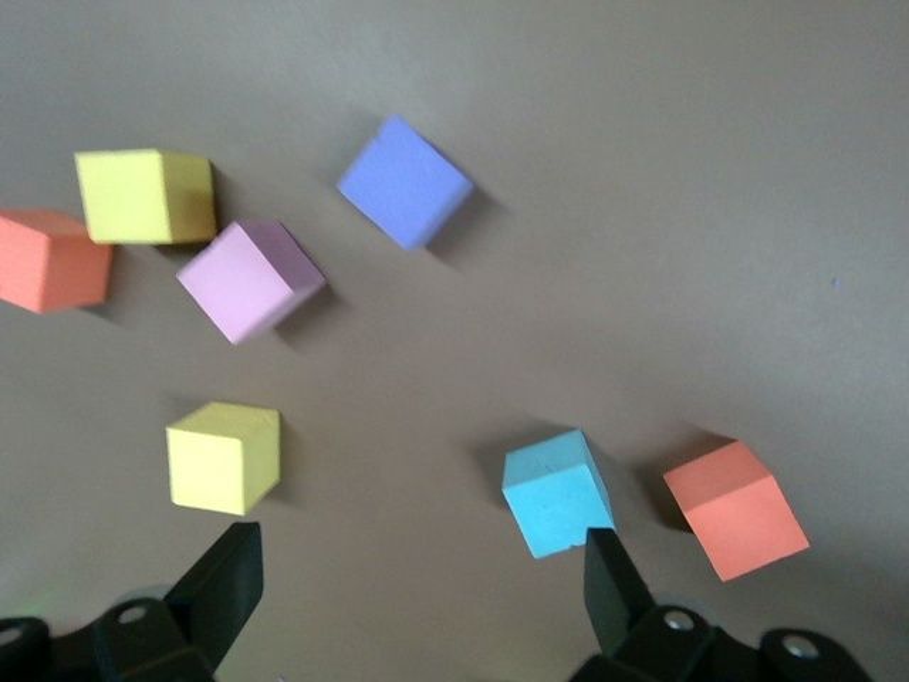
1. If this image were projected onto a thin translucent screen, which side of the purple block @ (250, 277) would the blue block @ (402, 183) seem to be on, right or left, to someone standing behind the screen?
left
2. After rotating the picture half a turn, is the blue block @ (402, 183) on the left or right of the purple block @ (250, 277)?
left
